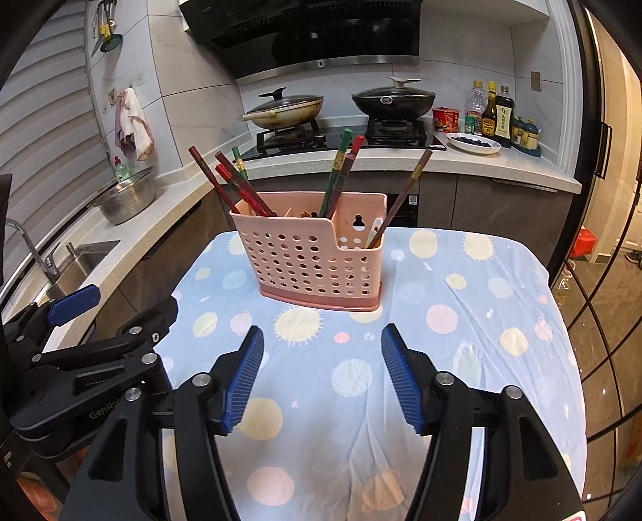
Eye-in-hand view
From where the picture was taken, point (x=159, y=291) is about 577 mm away.
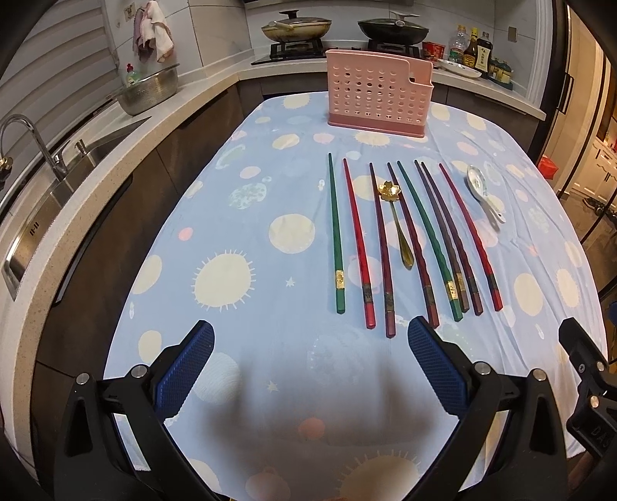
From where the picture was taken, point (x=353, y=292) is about 204 mm away.
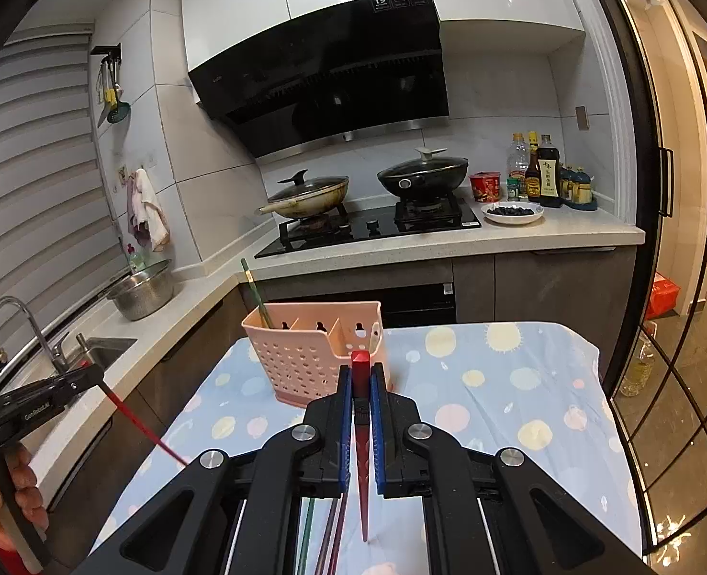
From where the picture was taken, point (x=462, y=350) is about 449 mm away.
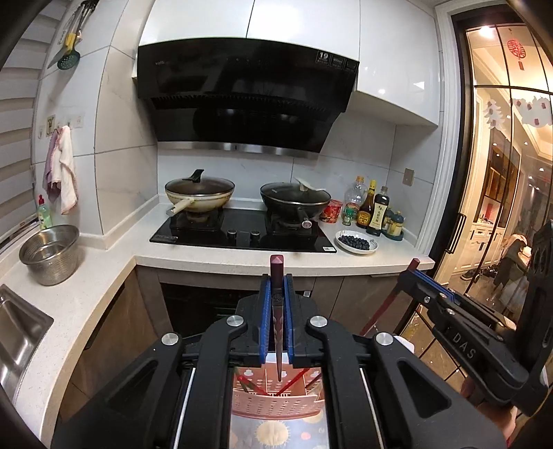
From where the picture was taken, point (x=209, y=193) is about 810 mm away.
